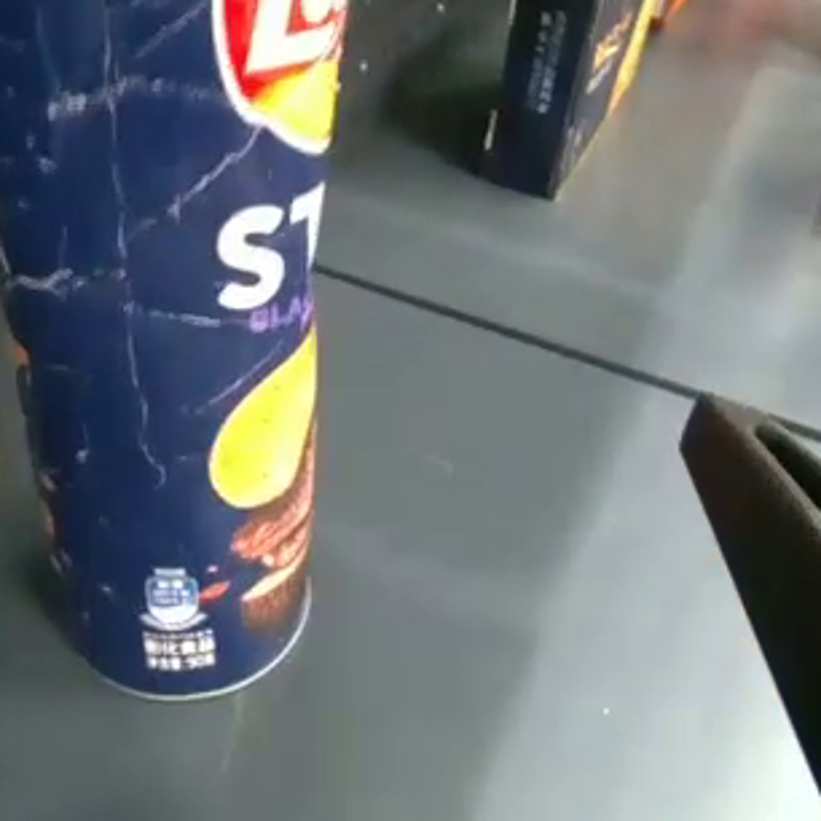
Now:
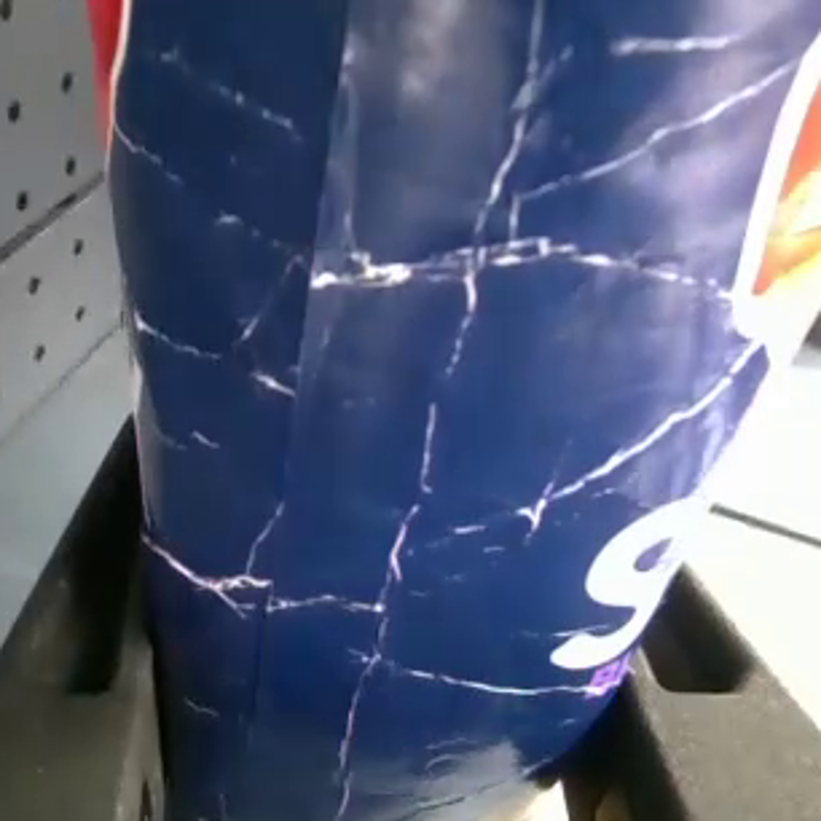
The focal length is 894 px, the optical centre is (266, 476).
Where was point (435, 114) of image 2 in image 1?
moved
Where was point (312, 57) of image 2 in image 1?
moved
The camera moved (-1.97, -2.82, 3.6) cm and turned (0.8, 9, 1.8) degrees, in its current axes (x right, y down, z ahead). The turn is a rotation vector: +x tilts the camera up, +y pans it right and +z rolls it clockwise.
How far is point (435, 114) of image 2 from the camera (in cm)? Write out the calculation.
Match in image 1: it moved, so can't triangulate
Estimated depth ≈ 4.5 cm
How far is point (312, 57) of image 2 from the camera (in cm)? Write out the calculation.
Match in image 1: it moved, so can't triangulate
Estimated depth ≈ 4.4 cm
